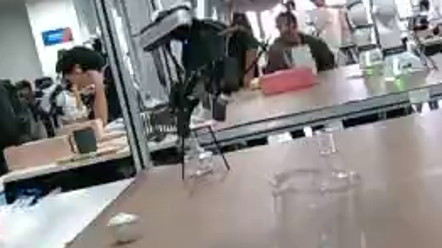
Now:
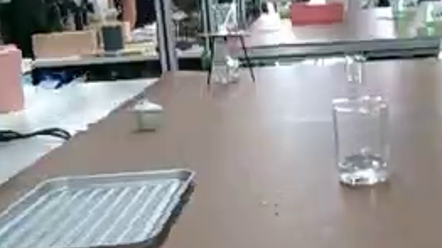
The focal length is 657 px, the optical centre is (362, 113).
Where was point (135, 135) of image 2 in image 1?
out of view
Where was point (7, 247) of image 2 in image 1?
out of view
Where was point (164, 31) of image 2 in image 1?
[133, 129]
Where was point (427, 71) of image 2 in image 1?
[401, 131]
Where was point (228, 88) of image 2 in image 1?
[204, 180]
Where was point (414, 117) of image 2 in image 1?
[388, 188]
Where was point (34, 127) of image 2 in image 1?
out of view
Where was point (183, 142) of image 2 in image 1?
out of view
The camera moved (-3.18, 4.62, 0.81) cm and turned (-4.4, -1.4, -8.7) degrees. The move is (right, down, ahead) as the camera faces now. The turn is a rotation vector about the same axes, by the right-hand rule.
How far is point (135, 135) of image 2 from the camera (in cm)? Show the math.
In image 1: out of view, so can't triangulate
Estimated depth ~ 114.2 cm
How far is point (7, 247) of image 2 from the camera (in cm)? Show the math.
In image 1: out of view, so can't triangulate
Estimated depth ~ 65.7 cm
